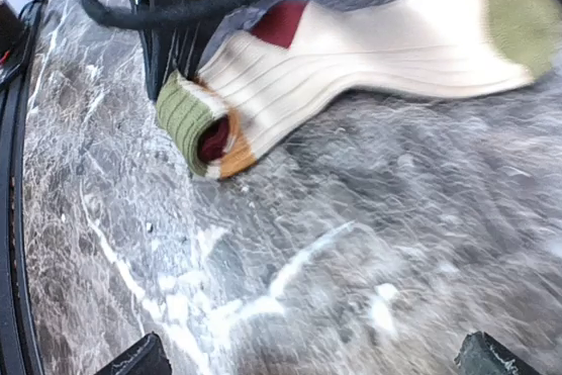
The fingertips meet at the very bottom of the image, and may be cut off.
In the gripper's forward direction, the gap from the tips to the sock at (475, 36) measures 4.6 in.
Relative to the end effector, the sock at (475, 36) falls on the right.
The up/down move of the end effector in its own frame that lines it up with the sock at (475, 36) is 3.5 in up.
